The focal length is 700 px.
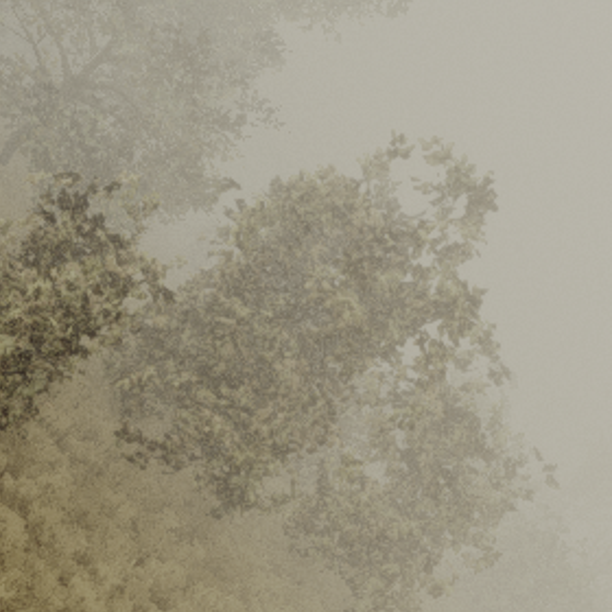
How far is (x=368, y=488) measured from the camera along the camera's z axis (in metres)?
13.4

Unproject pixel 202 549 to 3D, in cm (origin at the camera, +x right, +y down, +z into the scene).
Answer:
(-182, 424, 1158)

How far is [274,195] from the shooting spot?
1584cm

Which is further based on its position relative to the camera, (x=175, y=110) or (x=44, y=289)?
(x=175, y=110)

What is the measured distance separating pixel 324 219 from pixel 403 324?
2.25 metres

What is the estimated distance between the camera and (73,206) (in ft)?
30.8

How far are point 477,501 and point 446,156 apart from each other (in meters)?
7.32

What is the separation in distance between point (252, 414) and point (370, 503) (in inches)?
158

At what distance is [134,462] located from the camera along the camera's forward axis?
10.9 meters

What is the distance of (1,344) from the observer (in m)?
7.46

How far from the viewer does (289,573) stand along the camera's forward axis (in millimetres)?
14904

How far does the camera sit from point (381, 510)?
1372 cm

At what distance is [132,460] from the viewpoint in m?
10.9

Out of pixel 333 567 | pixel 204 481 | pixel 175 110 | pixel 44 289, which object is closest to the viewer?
pixel 44 289

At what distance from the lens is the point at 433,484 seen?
1317 cm

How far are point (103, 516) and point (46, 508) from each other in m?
1.19

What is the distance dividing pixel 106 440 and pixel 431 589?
6987 mm

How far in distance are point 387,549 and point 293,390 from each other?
504cm

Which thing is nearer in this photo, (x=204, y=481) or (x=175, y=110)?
(x=204, y=481)

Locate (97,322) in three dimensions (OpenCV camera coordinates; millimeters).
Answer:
(-2602, 228, 8366)

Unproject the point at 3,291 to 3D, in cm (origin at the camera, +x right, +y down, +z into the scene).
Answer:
(-421, -17, 925)

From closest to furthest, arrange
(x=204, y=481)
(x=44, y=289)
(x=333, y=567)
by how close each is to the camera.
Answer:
1. (x=44, y=289)
2. (x=204, y=481)
3. (x=333, y=567)

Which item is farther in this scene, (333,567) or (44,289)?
(333,567)
